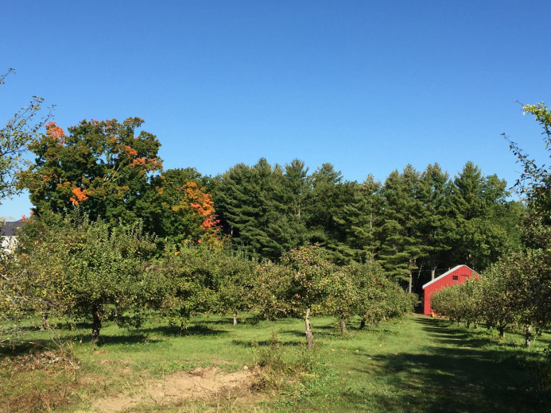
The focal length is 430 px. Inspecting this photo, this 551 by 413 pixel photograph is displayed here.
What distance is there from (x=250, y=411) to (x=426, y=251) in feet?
230

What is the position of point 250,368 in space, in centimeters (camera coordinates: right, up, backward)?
(-92, -603, -1588)

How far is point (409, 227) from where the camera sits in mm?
78324

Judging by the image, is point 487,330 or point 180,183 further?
point 180,183

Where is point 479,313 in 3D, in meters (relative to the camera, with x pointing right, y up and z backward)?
(13.52, -7.11, -28.87)

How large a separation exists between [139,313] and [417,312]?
193ft

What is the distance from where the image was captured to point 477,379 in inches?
666

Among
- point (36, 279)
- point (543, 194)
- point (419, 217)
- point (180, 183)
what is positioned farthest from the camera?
point (419, 217)

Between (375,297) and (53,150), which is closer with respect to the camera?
(375,297)

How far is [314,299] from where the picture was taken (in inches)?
817

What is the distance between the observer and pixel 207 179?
79.4m

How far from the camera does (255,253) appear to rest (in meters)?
73.9

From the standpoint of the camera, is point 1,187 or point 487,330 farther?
point 487,330

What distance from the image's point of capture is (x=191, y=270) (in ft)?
87.8

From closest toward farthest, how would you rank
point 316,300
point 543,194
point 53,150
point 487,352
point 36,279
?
point 543,194 < point 36,279 < point 316,300 < point 487,352 < point 53,150

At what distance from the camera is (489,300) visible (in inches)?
809

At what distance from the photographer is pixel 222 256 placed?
1396 inches

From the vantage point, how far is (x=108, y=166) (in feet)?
164

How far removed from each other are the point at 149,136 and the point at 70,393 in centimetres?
4414

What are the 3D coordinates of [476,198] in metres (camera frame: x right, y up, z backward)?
(36.07, 1.49, -77.94)

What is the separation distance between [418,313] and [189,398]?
213 feet

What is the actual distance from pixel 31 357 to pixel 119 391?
5.51 m

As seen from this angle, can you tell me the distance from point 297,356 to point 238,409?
21.7ft
